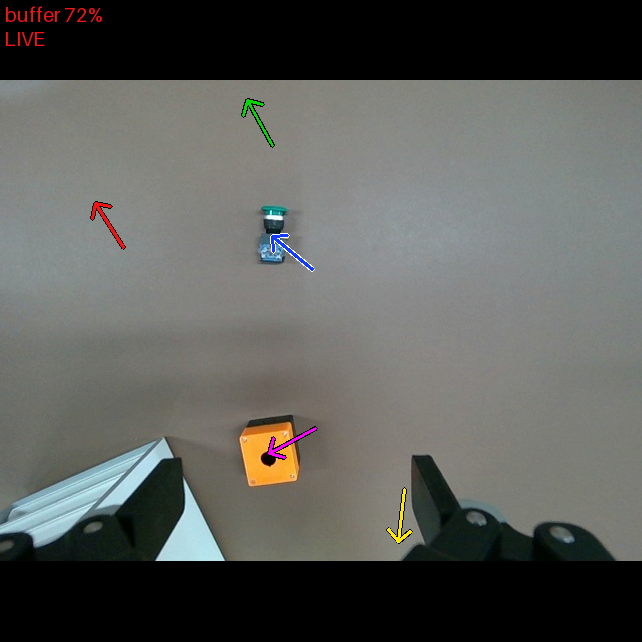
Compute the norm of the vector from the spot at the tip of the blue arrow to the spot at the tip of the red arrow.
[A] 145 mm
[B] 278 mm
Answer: B
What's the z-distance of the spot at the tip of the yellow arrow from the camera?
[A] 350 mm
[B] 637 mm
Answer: B
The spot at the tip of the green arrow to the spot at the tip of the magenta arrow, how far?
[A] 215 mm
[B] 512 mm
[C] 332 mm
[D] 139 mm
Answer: B
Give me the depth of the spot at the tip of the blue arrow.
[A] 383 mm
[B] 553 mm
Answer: B
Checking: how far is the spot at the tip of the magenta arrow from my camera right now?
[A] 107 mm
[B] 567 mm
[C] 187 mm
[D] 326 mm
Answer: B
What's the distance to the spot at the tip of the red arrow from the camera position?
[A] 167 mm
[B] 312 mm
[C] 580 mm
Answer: C
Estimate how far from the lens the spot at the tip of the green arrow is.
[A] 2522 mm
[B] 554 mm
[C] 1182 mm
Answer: B
